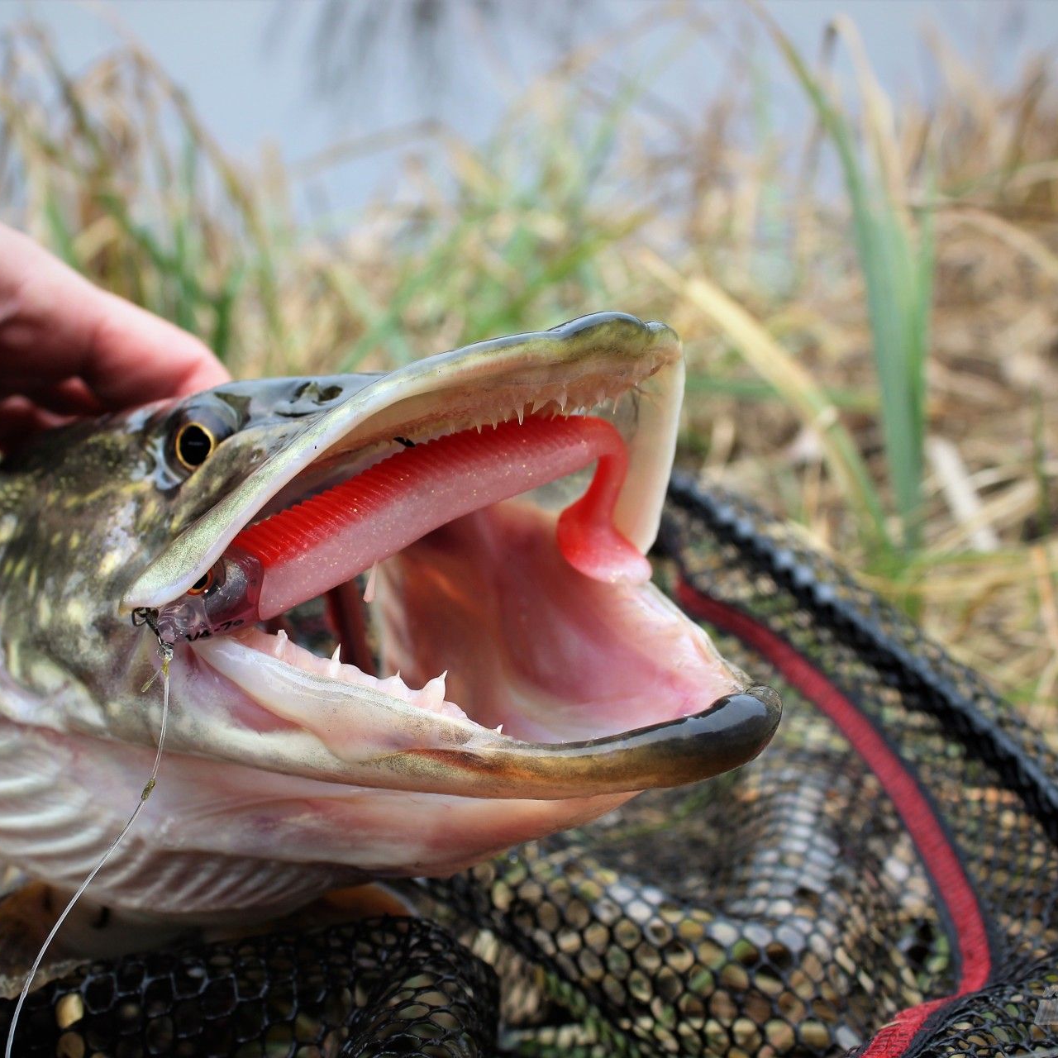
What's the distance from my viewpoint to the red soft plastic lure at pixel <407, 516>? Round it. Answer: 32 cm
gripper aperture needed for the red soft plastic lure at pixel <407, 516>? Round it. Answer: 2 cm
